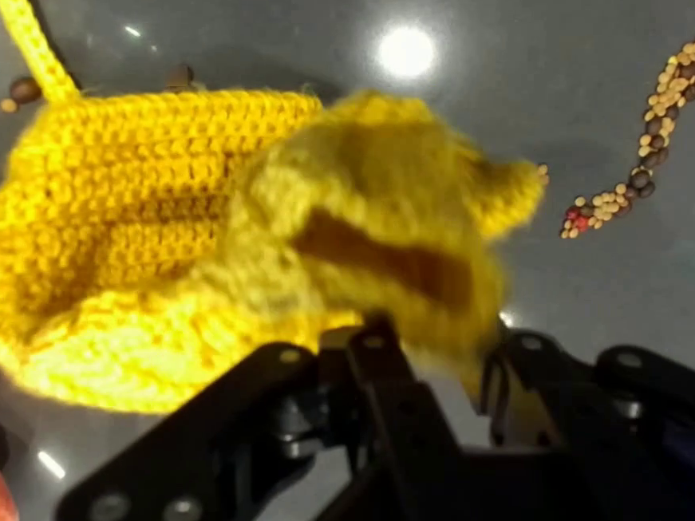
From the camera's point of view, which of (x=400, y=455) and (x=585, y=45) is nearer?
(x=400, y=455)

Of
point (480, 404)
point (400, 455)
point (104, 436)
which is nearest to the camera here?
point (400, 455)

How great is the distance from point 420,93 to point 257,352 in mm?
187

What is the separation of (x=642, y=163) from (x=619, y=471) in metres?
0.285

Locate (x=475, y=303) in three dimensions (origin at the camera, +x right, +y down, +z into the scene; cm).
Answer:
(3.2, 1.1, 14.8)

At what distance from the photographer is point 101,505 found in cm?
8.0

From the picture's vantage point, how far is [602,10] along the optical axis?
0.285m

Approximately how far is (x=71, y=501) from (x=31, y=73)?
19.5cm

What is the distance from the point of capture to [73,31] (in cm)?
22.0

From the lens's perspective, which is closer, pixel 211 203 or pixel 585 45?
pixel 211 203

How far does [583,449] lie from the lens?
0.090 metres

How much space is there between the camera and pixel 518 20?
27.4 centimetres

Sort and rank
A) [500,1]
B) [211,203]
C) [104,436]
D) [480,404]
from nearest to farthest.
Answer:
[480,404]
[211,203]
[500,1]
[104,436]

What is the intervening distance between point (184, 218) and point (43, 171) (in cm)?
5.0

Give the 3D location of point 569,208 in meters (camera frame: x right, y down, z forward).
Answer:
(0.121, -0.028, 0.326)

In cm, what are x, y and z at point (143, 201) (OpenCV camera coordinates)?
(-7.5, -2.2, 21.1)

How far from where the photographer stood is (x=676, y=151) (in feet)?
1.090

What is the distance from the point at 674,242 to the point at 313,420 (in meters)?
0.317

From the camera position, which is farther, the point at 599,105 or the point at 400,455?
the point at 599,105

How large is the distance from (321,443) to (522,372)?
0.143 feet

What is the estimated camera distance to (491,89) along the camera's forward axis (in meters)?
0.284

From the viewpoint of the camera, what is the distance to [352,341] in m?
0.131

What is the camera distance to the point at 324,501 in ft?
1.162
